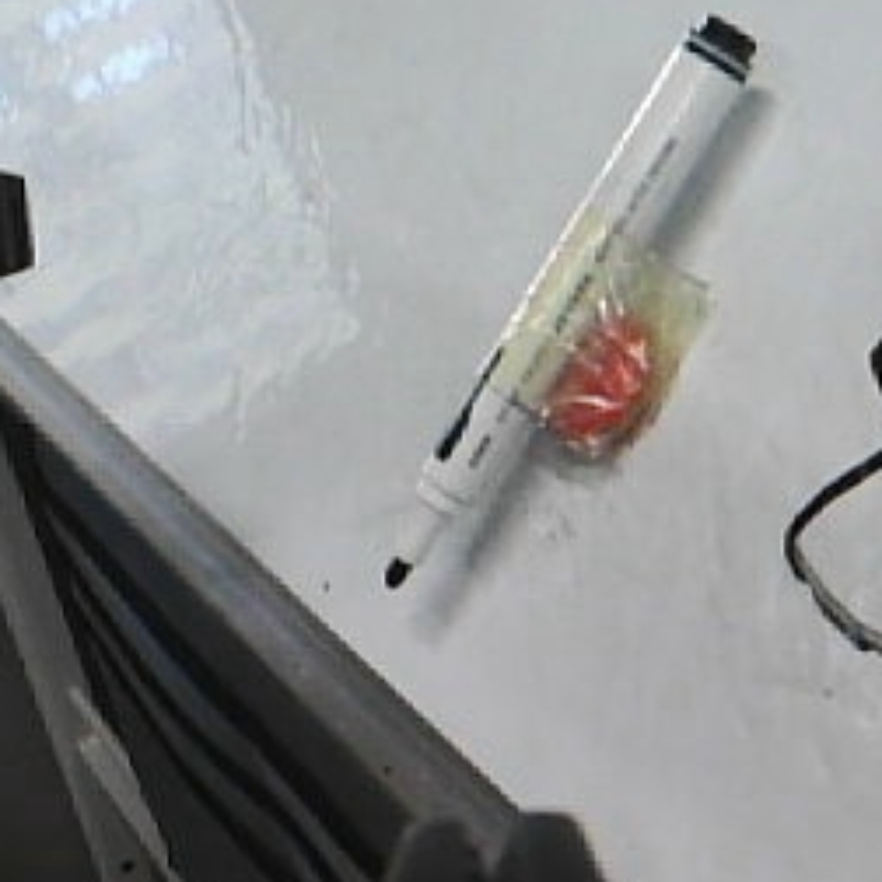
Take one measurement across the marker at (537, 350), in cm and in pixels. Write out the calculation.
Physical span: about 15.0 cm
Opposite edges: (396, 585), (734, 25)
Span in the image = sqrt((734 - 396)^2 + (585 - 25)^2) = 654 px
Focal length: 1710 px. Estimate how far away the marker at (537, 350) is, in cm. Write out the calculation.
Depth = focal length * physical span / span in the image = 1710 * 15.0 / 654 = 39.2 cm
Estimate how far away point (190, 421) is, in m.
0.526
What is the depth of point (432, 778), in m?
0.385
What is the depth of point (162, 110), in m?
0.595
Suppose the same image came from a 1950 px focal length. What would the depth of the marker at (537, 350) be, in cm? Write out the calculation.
Depth = focal length * physical span / span in the image = 1950 * 15.0 / 654 = 44.7 cm
